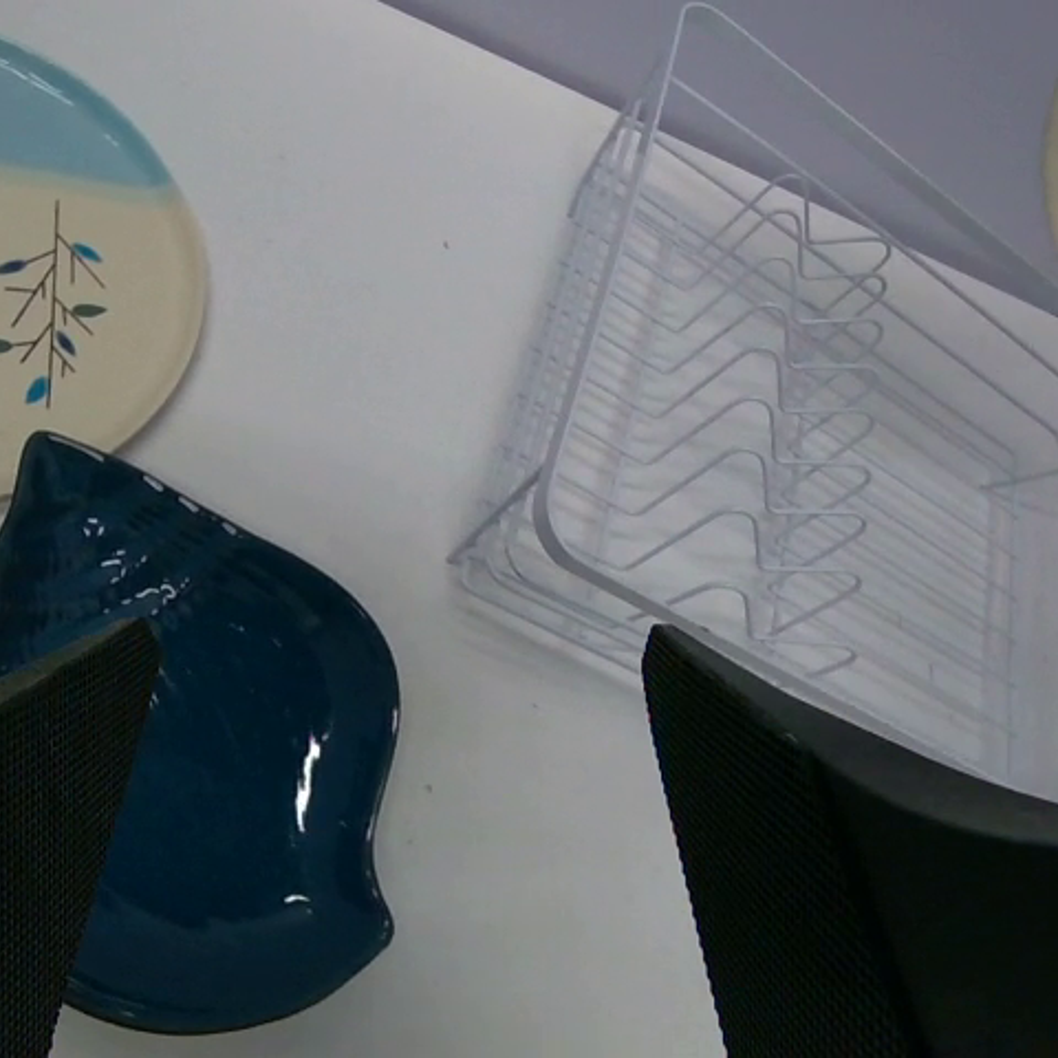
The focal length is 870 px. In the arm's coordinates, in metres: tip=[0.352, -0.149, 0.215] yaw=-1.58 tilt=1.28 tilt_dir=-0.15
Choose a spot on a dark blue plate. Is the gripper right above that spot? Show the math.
Dark blue plate: pixel (201, 772)
Spot straight below the gripper: (190, 748)
Error right in the picture ≈ 0.004 m
Error up in the picture ≈ -0.008 m
Picture right, in the arm's axes = (cos(yaw), sin(yaw)) = (cos(-1.58), sin(-1.58)) = (-0.009, -1.000)
Picture up, in the arm's axes = (-sin(yaw), cos(yaw)) = (1.000, -0.009)
Move = error right × picture right + error up × picture up = 0.004 × (-0.009, -1.000) + (-0.008) × (1.000, -0.009) = (-0.008, -0.004) m
Target = tip + move = (0.352, -0.149) + (-0.008, -0.004) = (0.344, -0.153) m
Distance to move = √((-0.008)² + (-0.004)²) = 0.009 m
Lined up (within 0.02 m)? 0.009 < 0.02, so yes
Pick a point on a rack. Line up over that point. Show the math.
Rack: pixel (807, 508)
Spot straight below the gripper: (190, 748)
Error right in the picture ≈ 0.338 m
Error up in the picture ≈ 0.161 m
Picture right, in the arm's axes = (cos(yaw), sin(yaw)) = (cos(-1.58), sin(-1.58)) = (-0.009, -1.000)
Picture up, in the arm's axes = (-sin(yaw), cos(yaw)) = (1.000, -0.009)
Move = error right × picture right + error up × picture up = 0.338 × (-0.009, -1.000) + 0.161 × (1.000, -0.009) = (0.158, -0.339) m
Target = tip + move = (0.352, -0.149) + (0.158, -0.339) = (0.510, -0.488) m
Distance to move = √(0.158² + (-0.339)²) = 0.374 m
Lined up before the move (within 0.02 m)? 0.374 ≥ 0.02, so no
